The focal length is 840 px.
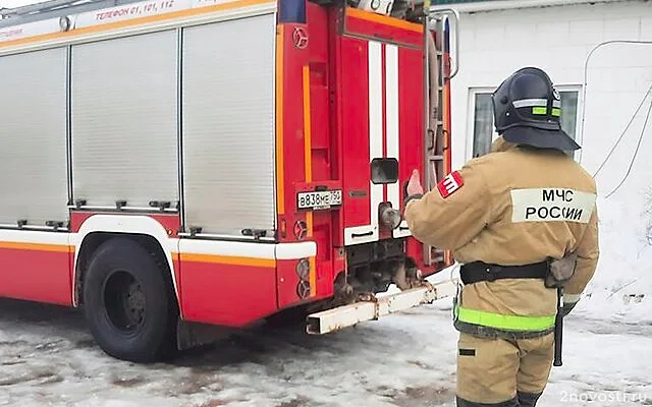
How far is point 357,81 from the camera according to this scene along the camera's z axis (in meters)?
6.08

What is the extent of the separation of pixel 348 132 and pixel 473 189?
2.75 m

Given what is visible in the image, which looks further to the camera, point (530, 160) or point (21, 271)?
point (21, 271)

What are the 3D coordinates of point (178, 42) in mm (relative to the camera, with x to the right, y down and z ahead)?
(-1079, -1184, 6141)

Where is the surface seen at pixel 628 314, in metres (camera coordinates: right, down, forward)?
(2.95, 1.09, 8.19)

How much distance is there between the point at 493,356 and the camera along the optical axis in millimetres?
3414

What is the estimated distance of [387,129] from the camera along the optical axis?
6387mm

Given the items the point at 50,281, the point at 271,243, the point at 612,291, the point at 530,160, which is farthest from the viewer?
the point at 612,291

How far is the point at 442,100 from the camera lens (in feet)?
22.9

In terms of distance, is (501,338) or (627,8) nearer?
(501,338)

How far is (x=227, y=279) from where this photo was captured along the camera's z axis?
589 centimetres

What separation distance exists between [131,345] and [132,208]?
108cm

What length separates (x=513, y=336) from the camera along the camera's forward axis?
3.43 metres

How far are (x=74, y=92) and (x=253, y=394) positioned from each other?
2.93 meters

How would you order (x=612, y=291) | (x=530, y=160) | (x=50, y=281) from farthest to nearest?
(x=612, y=291)
(x=50, y=281)
(x=530, y=160)

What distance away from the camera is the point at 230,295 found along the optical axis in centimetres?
588

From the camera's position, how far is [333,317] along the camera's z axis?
5676mm

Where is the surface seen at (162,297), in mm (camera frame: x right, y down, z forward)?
(-1231, 710, 6309)

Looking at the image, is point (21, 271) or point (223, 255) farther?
point (21, 271)

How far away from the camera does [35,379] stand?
20.3 ft

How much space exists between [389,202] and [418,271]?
76 centimetres

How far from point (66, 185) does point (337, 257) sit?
249 centimetres

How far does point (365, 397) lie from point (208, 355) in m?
1.70
